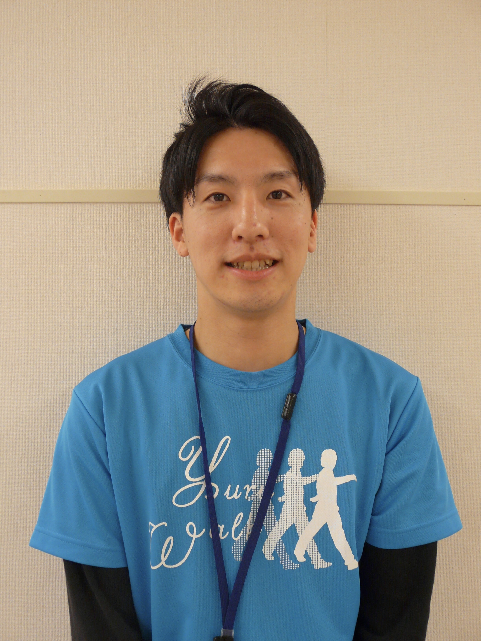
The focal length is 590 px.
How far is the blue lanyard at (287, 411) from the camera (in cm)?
74.0
